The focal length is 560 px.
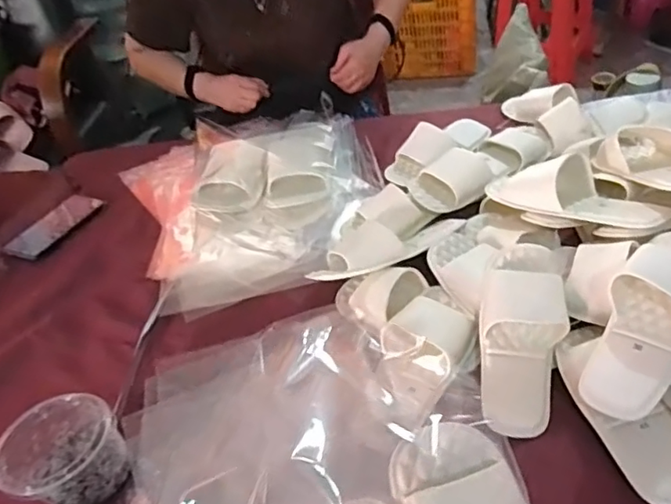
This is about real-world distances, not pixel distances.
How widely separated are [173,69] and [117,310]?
0.66 meters

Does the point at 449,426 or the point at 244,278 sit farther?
the point at 244,278

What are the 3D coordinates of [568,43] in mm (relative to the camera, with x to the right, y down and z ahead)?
(924, -814, 2200)

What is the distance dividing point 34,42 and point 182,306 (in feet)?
4.25

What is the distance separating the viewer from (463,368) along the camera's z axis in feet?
2.12

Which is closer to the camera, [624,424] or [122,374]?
[624,424]

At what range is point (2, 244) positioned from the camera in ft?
3.33

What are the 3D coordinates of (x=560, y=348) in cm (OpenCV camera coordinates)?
(26.3, 11.2, 61.3)

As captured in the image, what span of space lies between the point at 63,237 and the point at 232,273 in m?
0.30

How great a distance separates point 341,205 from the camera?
96.4 cm

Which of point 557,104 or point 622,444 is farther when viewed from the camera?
point 557,104

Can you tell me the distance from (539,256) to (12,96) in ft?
5.38

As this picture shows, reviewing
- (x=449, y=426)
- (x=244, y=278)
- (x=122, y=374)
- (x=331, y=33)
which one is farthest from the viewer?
(x=331, y=33)

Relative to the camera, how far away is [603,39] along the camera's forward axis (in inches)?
90.97

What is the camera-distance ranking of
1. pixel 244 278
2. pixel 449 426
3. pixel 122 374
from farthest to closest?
pixel 244 278 → pixel 122 374 → pixel 449 426

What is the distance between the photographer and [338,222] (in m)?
0.93

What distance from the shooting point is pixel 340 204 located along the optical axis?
96.6 cm

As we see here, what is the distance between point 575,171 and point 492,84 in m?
0.62

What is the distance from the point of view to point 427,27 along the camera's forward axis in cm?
236.9

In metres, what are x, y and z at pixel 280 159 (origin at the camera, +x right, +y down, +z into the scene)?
(-0.081, -0.149, 1.012)

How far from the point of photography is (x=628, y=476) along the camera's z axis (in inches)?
19.45

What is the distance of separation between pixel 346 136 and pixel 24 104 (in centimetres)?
111.6

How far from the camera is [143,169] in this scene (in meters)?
1.13
